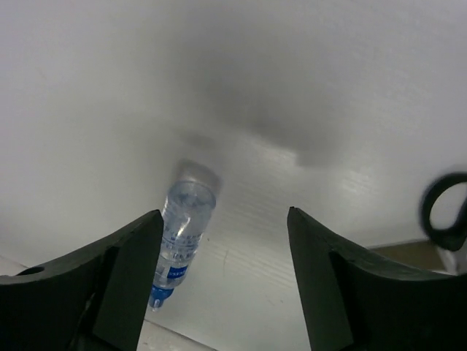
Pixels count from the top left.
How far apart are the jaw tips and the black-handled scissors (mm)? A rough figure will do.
134 millimeters
